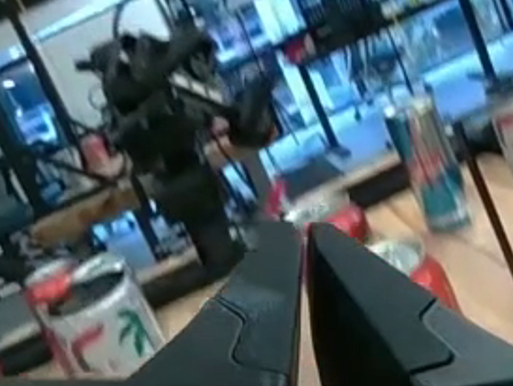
If the wrist rolled 180 degrees so the camera is upside down, would the blue can at (412, 117) show up to the left or right of the red cola can at (327, 208)?
left
Wiping the photo from its right edge toward its left edge, which gets reached sooner, the blue can at (412, 117) or the red cola can at (327, 208)?
the blue can
